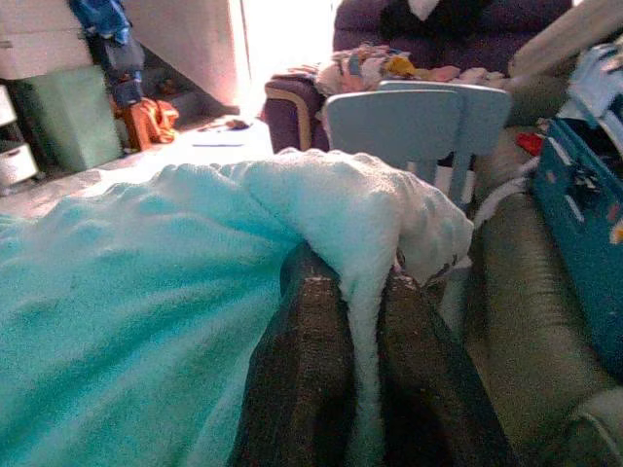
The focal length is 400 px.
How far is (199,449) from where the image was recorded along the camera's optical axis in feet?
0.25

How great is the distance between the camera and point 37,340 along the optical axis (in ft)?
0.29

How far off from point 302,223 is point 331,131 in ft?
3.24

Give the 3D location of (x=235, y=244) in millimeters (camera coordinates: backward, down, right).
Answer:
(-107, 4, -21)

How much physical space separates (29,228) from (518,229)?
0.94 meters

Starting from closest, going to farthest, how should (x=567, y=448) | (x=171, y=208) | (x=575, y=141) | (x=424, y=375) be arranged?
1. (x=424, y=375)
2. (x=171, y=208)
3. (x=567, y=448)
4. (x=575, y=141)

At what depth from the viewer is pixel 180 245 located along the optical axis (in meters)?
0.11

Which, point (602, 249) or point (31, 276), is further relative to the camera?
point (602, 249)

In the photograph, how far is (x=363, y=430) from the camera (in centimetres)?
6.4

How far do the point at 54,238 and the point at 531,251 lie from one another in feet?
2.83

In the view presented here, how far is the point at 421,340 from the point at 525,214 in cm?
97.0

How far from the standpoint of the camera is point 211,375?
87 millimetres

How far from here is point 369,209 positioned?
0.08 m

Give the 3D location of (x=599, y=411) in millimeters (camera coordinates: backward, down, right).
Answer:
(-449, 203, 320)

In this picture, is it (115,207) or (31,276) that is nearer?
(31,276)

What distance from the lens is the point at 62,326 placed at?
0.09 meters

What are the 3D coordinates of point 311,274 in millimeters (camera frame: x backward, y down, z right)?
(-75, 8, -1)

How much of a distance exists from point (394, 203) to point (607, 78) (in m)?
0.84

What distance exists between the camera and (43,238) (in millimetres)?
124

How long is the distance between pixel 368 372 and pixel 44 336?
7.3 cm

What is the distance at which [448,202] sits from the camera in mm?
148

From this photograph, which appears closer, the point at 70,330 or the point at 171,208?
the point at 70,330

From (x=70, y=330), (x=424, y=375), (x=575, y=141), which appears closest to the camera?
(x=424, y=375)
